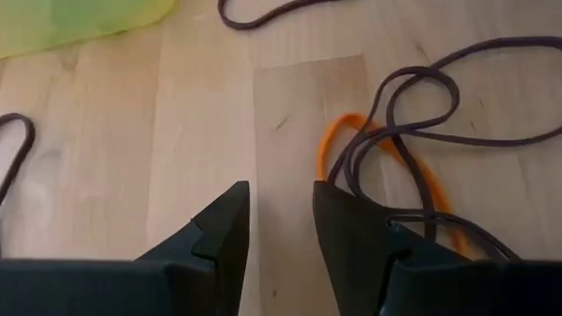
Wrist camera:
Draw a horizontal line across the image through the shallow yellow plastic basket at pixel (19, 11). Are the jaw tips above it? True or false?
False.

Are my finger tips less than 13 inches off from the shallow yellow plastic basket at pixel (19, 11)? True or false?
True.

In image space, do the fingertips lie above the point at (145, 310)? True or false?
True.

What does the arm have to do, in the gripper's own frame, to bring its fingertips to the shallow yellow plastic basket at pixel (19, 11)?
4.6 inches left, then 2.5 inches up, then 2.2 inches forward.

